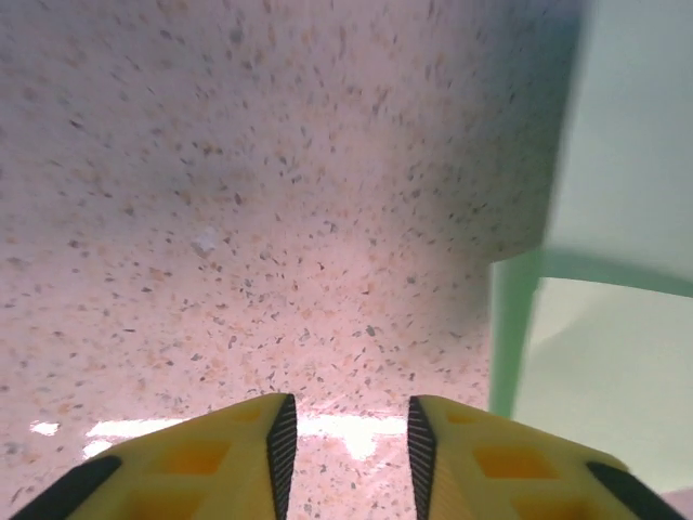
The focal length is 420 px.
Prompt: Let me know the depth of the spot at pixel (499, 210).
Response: roughly 18.2 centimetres

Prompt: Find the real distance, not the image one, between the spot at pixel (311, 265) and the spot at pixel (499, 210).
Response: roughly 8.6 centimetres

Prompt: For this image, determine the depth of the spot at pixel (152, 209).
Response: roughly 14.0 centimetres

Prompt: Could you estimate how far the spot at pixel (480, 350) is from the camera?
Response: roughly 19.0 centimetres

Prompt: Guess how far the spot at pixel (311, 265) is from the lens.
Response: roughly 16.0 centimetres

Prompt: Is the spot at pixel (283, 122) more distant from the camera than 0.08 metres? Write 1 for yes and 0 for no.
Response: 1

